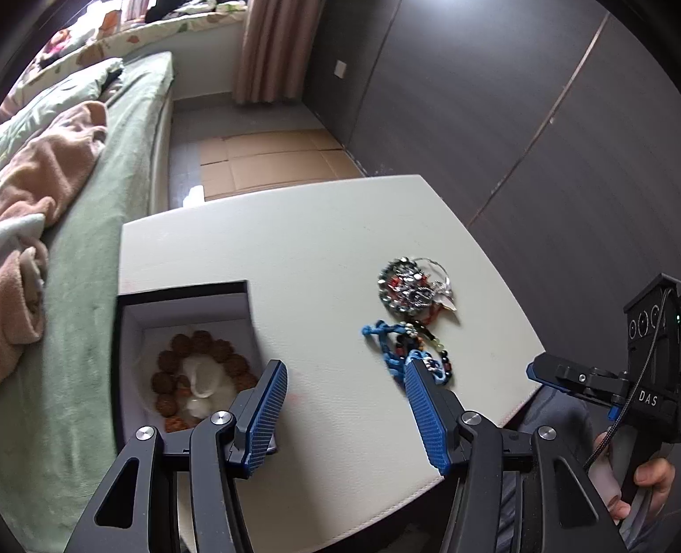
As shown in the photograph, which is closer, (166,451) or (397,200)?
(166,451)

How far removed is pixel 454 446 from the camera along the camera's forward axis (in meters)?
0.064

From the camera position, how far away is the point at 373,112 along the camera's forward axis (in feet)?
3.232

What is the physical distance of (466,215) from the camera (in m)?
0.742

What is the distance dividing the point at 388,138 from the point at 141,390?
3.537ft

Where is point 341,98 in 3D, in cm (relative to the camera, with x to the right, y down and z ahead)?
(0.0, -89.7, 115.6)

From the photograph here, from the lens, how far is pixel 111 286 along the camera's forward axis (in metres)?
0.203

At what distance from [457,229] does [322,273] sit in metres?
0.217

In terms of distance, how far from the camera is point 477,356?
254 mm

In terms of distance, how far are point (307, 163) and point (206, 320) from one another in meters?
1.070

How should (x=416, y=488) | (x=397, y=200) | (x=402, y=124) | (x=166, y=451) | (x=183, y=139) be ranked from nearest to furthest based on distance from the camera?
(x=166, y=451)
(x=416, y=488)
(x=397, y=200)
(x=402, y=124)
(x=183, y=139)

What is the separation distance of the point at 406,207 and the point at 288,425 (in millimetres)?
307

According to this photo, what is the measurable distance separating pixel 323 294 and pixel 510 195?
616mm

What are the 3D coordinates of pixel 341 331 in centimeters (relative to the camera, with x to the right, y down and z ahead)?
(0.1, 4.9, 24.0)

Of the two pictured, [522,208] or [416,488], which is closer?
[416,488]

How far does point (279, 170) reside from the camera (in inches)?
41.37

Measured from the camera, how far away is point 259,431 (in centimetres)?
7.5

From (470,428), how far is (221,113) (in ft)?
5.674

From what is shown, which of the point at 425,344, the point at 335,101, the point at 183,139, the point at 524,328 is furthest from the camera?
the point at 335,101

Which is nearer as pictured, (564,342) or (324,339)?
(324,339)

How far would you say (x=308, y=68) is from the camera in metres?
1.339

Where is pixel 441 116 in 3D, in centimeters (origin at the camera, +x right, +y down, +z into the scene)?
(31.5, -51.1, 71.0)

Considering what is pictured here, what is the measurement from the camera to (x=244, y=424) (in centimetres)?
7.1
